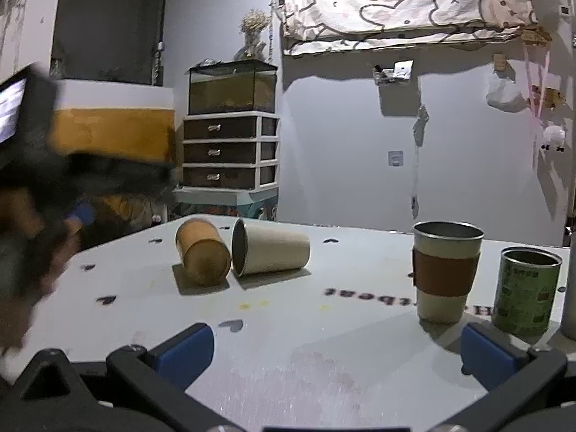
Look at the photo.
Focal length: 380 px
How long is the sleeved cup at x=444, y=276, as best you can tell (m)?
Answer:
Probably 0.120 m.
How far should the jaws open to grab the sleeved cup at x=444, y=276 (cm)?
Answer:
6.8 cm, roughly.
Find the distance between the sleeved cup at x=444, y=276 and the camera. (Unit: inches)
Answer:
Close to 15.4 in.
